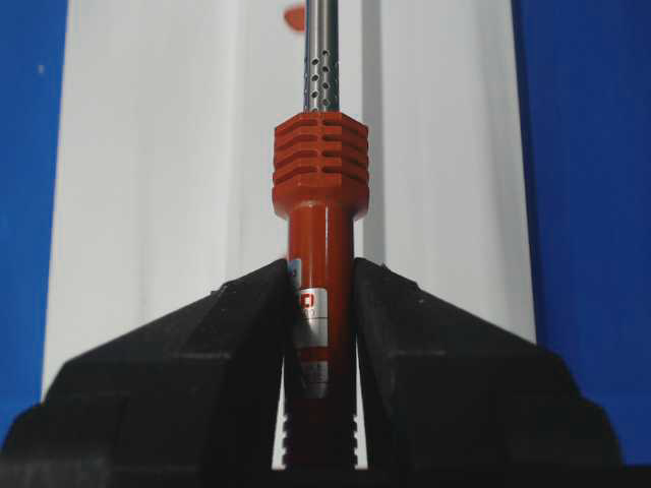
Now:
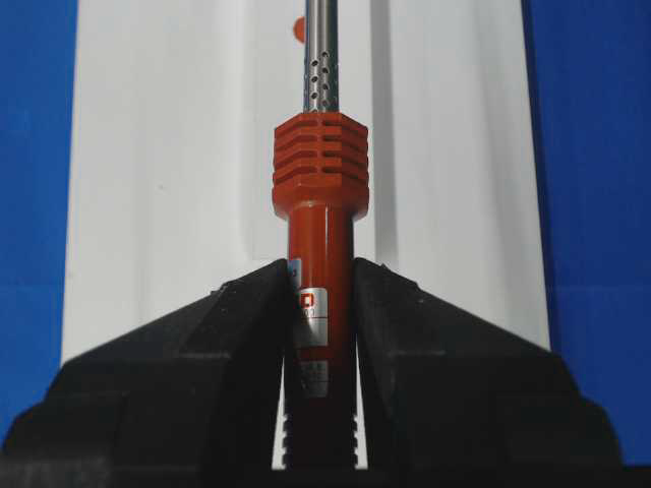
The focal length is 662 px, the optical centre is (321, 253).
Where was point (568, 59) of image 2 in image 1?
[568, 158]
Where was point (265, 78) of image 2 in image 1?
[254, 181]
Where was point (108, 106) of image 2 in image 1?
[90, 206]
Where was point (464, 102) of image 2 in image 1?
[460, 203]
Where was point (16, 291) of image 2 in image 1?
out of view
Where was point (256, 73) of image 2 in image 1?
[244, 175]
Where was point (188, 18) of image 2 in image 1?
[175, 113]
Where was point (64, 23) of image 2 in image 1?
[47, 117]
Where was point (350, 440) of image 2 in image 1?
on the gripper
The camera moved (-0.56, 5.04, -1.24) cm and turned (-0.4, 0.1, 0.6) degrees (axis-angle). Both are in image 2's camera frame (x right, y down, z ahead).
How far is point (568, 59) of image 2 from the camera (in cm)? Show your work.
In image 1: (568, 158)
Lens distortion: small
With the camera's turn undone = (568, 158) rotated by (0.4, -0.1, -0.6) degrees = (566, 151)
Shift in y = 151 − 59 = 92 px
Pixels from centre = 151 − 253 = -102 px
Depth = (focal length × move down − pixels from centre × move ahead) / shift = (662 × 5.04 − (-102) × (-1.24)) / 92 = (3336.48 − 126.48) / 92 = 3210 / 92 = 34.9 cm
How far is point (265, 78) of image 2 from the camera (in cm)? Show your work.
In image 1: (254, 181)
Lens distortion: small
With the camera's turn undone = (254, 181) rotated by (0.4, -0.1, -0.6) degrees = (252, 177)
Shift in y = 177 − 78 = 99 px
Pixels from centre = 177 − 253 = -76 px
Depth = (focal length × move down − pixels from centre × move ahead) / shift = (662 × 5.04 − (-76) × (-1.24)) / 99 = (3336.48 − 94.24) / 99 = 3242.24 / 99 = 32.7 cm
